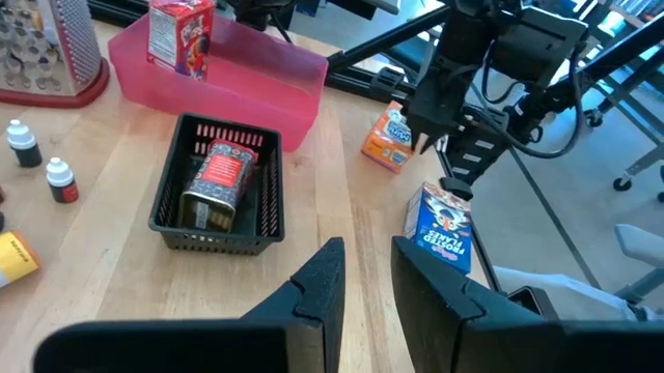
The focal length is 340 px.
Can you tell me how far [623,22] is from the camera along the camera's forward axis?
2971 millimetres

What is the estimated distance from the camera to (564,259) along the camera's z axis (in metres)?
1.920

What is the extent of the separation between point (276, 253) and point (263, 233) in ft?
0.085

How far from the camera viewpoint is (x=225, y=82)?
503 millimetres

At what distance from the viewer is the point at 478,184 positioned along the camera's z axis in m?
2.118

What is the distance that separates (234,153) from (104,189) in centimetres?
13.4

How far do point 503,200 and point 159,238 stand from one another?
2.166 m

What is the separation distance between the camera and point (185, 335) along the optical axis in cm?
3.6

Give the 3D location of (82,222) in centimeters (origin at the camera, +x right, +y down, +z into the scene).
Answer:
(-22.8, 2.9, 30.0)

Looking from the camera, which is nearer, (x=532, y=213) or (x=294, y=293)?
(x=294, y=293)

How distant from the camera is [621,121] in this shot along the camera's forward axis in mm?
4031

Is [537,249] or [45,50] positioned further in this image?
[537,249]

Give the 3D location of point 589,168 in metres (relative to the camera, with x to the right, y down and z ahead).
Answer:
(2.239, -0.191, 2.917)

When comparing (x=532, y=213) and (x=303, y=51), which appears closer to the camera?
(x=303, y=51)

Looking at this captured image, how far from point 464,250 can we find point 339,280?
0.350 metres

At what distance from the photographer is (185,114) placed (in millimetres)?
355

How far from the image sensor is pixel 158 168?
36.7 cm
